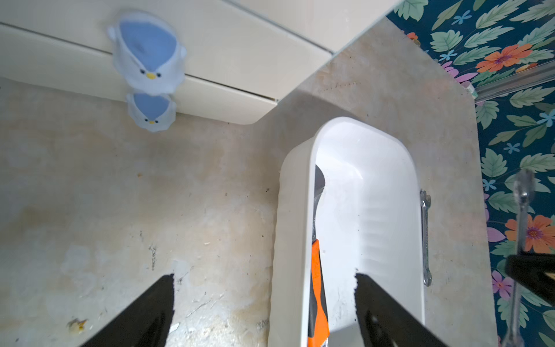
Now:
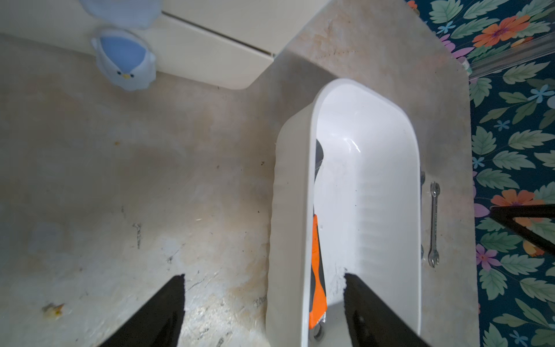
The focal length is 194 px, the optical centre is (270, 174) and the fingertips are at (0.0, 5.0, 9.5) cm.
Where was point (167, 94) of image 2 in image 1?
[184, 131]
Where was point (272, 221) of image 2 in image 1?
[275, 245]
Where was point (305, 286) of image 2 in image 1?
[303, 305]
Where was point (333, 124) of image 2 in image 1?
[335, 153]
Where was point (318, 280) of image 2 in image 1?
[319, 304]
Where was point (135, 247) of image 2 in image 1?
[150, 269]
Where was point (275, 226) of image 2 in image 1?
[278, 249]
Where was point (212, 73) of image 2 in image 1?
[223, 113]
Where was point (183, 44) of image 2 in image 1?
[200, 94]
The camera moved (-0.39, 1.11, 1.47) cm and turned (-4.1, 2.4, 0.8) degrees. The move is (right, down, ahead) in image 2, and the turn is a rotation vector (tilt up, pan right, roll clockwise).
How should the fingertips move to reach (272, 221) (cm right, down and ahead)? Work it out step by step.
Match in image 1: (275, 245)
Lens distortion: small, but non-square pixels can throw off triangulation
Depth ~ 18.0 cm
Right of the camera ~ 0.3 cm
Down from the camera ~ 4.1 cm
Offset = (right, down, depth) - fingertips = (0.3, 4.1, 18.0) - (0.0, 5.0, 9.5) = (0.3, -0.9, 8.5) cm
Between the fingers? no
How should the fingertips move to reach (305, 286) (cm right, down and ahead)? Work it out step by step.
Match in image 1: (303, 305)
Lens distortion: small
Without the rotation = (303, 305) rotated by (4.1, -2.4, -0.8) degrees = (295, 285)
Parallax in x = 295 - 305 = -10 px
Pixels from centre = 295 - 270 = 25 px
Depth = (focal length * move right - pixels from centre * move ahead) / parallax = (194 * (-0.39) - 25 * 1.47) / (-10) = (-75.66 - 36.75) / (-10) = -112.41 / (-10) = 11.2 cm
Right of the camera ~ 2.0 cm
Down from the camera ~ 6.1 cm
Offset = (right, down, depth) - fingertips = (2.0, 6.1, 11.2) - (0.0, 5.0, 9.5) = (2.0, 1.1, 1.7) cm
Between the fingers? maybe
